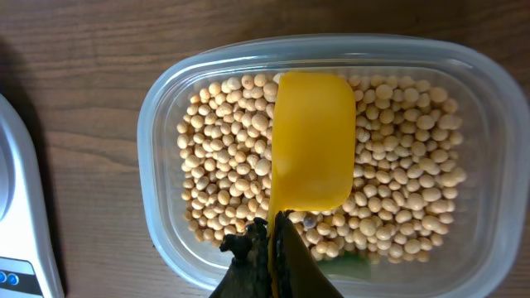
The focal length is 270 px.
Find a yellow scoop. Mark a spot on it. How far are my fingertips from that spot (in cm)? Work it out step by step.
Where the fingertips would meet: at (261, 246), depth ≈ 9.5 cm
Yellow scoop: at (313, 128), depth ≈ 10.9 cm
Ahead = object depth - fingertip depth = 10.9 - 9.5 = 1.4 cm
Right of the fingertips ≈ 2.1 cm
Down from the fingertips ≈ -4.3 cm
Total distance = sqrt(ahead^2 + right^2 + down^2) = sqrt(1.4^2 + 2.1^2 + (-4.3)^2) = 5.0 cm
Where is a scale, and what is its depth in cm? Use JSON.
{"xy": [30, 281], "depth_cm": 23.7}
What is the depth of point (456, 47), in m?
0.096
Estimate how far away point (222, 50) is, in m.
0.115
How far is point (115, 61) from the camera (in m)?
0.201
